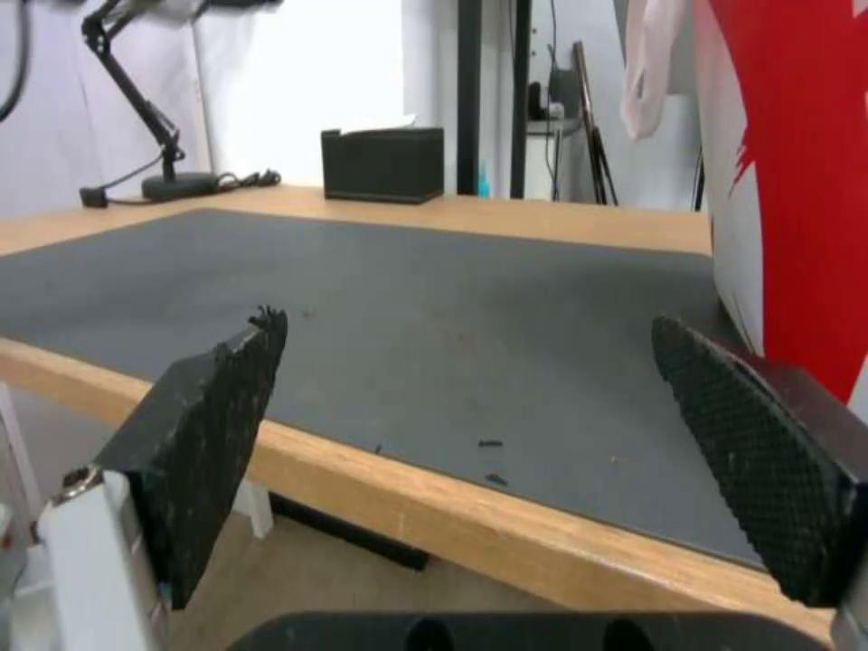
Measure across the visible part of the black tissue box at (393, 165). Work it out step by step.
True size ≈ 22.6 cm
Edge pixels: (323, 165), (443, 165)
Apparent size = 443 - 323 = 120 px
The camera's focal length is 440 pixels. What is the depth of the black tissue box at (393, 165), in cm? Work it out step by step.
Depth = focal length * true size / apparent size = 440 * 22.6 / 120 = 82.9 cm
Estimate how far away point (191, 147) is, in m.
1.06
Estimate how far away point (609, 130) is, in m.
2.87
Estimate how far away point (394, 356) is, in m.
0.34
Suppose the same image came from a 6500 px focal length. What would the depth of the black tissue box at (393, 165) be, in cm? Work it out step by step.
Depth = focal length * true size / apparent size = 6500 * 22.6 / 120 = 1224.2 cm
